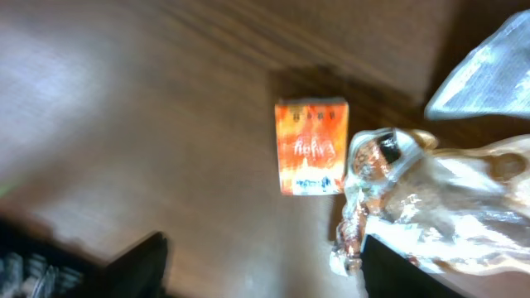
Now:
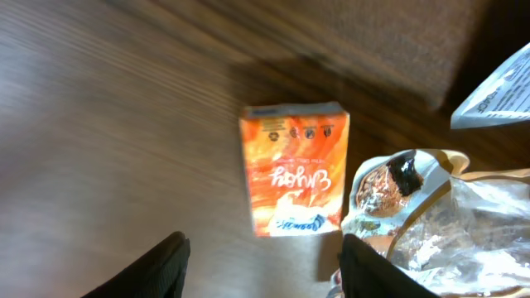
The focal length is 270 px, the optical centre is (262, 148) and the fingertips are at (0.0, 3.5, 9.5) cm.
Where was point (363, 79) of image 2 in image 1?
[362, 81]
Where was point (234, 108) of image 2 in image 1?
[271, 101]
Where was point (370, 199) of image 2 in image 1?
[364, 167]
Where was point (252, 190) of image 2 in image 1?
[280, 157]
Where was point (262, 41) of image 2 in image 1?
[292, 55]
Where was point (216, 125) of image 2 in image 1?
[258, 112]
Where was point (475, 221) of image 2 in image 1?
[447, 190]
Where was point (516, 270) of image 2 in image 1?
[485, 233]
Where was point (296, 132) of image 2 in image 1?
[311, 116]
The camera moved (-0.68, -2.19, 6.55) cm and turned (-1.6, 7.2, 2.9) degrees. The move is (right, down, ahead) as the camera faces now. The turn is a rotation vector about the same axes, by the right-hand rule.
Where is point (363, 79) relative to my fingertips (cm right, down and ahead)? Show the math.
In image 1: (362, 81)
Lens distortion: small
Corrected for the turn = (362, 81) rotated by (1.6, -7.2, -2.9) degrees = (322, 72)
Parallax in x = 322 - 363 = -41 px
Pixels from centre = 322 - 262 = 60 px
Depth = (focal length * move right - pixels from centre * move ahead) / parallax = (270 * (-0.68) - 60 * 6.55) / (-41) = (-183.6 - 393) / (-41) = -576.6 / (-41) = 14.1 cm
Right of the camera = (x - centre x) * depth / focal length = (363 - 262) * 14.1 / 270 = 5.3 cm
Down from the camera = (y - centre y) * depth / focal length = (79 - 148) * 14.1 / 270 = -3.6 cm
Offset = (right, down, depth) - fingertips = (5.3, -3.6, 14.1) - (0.0, 3.5, 9.5) = (5.3, -7.1, 4.6) cm
Would the fingertips close on that exact spot? no
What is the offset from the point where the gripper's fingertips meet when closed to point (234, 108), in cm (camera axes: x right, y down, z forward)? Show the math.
In image 1: (271, 101)
Lens distortion: small
Corrected for the turn = (271, 101) rotated by (1.6, -7.2, -2.9) degrees = (234, 93)
Parallax in y = 93 - 108 = -15 px
Pixels from centre = 93 - 148 = -55 px
Depth = (focal length * move down - pixels from centre * move ahead) / parallax = (270 * (-2.19) - (-55) * 6.55) / (-15) = (-591.3 - (-360.25)) / (-15) = -231.05 / (-15) = 15.4 cm
Right of the camera = (x - centre x) * depth / focal length = (234 - 262) * 15.4 / 270 = -1.6 cm
Down from the camera = (y - centre y) * depth / focal length = (108 - 148) * 15.4 / 270 = -2.3 cm
Offset = (right, down, depth) - fingertips = (-1.6, -2.3, 15.4) - (0.0, 3.5, 9.5) = (-1.6, -5.8, 5.9) cm
Would the fingertips close on that exact spot? no
